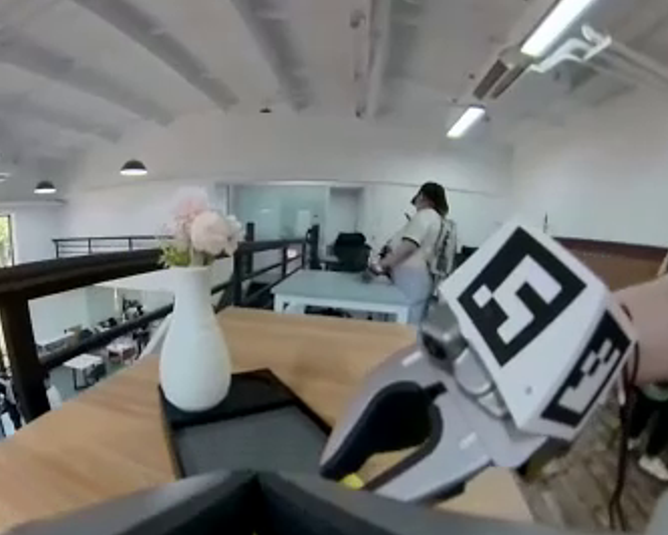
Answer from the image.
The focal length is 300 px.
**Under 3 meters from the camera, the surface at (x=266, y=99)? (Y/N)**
N.

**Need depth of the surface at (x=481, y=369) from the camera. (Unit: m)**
0.15 meters.

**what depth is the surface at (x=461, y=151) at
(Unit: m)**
5.88 meters.

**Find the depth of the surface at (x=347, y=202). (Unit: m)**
6.15 meters.

